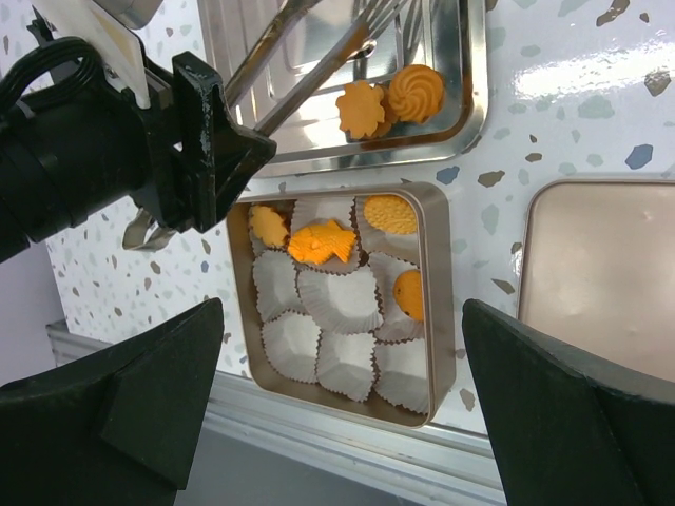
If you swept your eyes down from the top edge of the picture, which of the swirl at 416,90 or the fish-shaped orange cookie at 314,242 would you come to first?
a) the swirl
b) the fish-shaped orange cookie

a

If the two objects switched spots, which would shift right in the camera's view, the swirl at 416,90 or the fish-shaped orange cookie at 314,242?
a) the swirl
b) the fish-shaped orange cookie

b

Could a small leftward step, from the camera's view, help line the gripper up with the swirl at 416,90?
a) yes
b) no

b

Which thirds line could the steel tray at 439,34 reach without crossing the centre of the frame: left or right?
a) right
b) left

a

